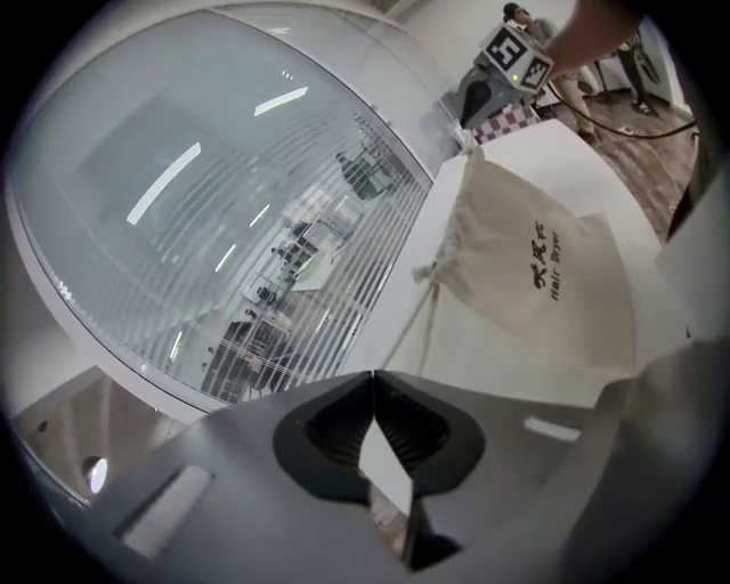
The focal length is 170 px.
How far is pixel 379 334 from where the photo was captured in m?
0.39

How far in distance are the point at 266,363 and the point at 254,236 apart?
0.29 meters

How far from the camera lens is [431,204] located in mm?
578

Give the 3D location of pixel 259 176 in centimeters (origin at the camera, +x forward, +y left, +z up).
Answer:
(34.6, 26.5, 28.4)

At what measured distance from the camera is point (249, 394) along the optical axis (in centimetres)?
32.0

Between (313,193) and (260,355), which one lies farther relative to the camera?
(313,193)

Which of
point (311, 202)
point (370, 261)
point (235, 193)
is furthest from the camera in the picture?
point (370, 261)

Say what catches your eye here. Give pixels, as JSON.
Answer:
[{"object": "cord", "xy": [410, 326]}, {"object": "bag", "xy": [536, 284]}]

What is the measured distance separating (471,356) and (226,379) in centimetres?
48.0

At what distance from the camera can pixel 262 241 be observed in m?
0.36

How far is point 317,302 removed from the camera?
421 mm

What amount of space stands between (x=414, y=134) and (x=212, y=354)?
3.736ft

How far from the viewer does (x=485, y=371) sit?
18.9 cm

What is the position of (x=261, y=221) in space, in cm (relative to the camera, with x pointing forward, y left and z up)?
(35.6, 24.4, 16.0)

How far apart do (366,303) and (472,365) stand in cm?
31.6

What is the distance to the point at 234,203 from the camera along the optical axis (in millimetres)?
319

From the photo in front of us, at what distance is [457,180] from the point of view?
542 millimetres

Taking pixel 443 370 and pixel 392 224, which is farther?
pixel 392 224
